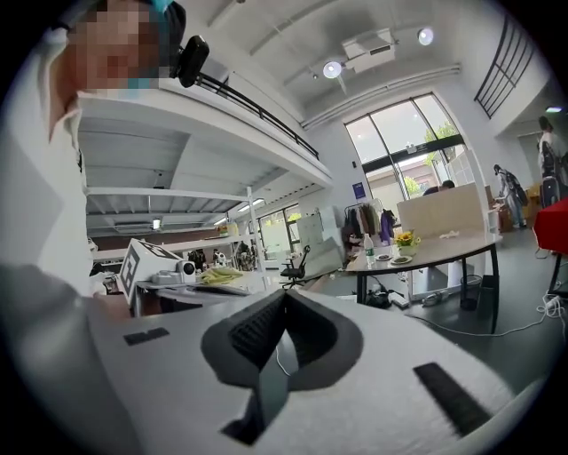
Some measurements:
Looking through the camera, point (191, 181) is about 252.6 cm away.
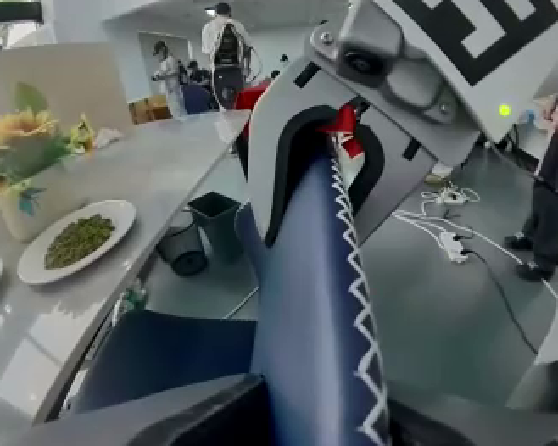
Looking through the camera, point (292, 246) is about 13.2 cm away.
